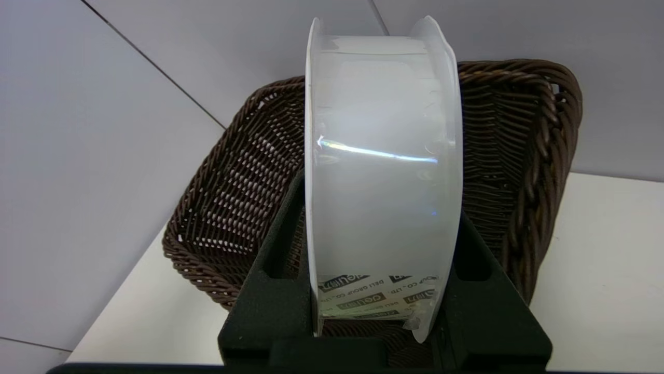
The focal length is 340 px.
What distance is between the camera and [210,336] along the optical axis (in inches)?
13.70

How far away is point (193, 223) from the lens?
0.322m

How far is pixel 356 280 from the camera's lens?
7.5cm

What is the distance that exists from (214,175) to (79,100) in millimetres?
254

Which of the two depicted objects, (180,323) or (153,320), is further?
(153,320)

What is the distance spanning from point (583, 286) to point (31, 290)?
1.973ft

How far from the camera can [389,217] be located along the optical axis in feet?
0.224

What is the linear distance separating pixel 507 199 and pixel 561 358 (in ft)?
0.365

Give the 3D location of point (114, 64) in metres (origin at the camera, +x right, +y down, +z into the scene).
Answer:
(-0.299, -0.170, 0.453)

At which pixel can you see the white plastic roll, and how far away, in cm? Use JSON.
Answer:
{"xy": [384, 156], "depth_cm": 6.7}

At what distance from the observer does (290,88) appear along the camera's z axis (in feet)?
1.073

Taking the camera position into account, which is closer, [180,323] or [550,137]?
[550,137]

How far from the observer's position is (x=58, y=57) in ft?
1.346

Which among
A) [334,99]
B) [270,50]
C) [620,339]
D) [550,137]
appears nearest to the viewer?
[334,99]

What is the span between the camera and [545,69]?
0.587 ft

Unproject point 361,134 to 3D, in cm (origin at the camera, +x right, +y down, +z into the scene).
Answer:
(0.5, -1.1, 6.8)

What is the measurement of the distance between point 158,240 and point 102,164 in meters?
0.135

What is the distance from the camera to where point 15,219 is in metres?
0.410
